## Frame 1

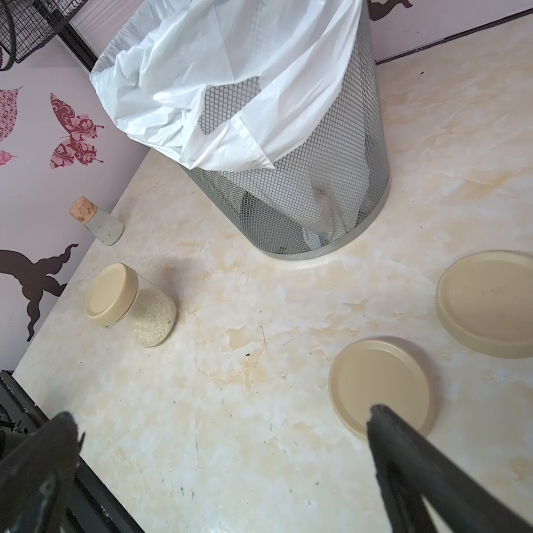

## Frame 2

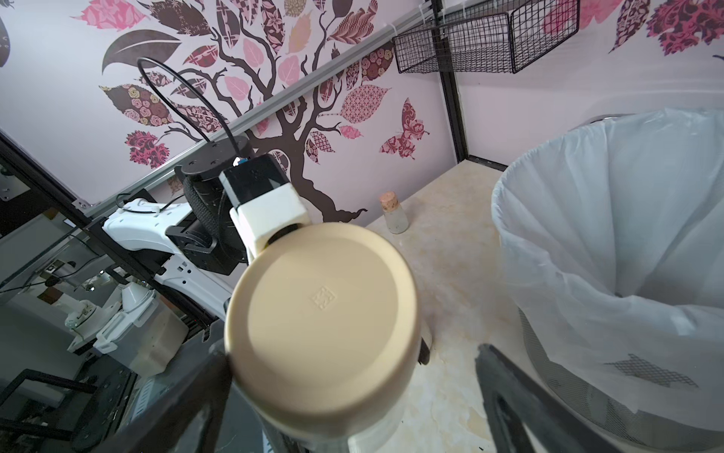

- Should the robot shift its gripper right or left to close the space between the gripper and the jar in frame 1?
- left
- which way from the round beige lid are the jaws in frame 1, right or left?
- left
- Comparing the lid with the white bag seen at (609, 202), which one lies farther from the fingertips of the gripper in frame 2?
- the white bag
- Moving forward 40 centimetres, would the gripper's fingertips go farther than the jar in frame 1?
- yes
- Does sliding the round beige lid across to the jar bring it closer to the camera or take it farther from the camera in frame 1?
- farther
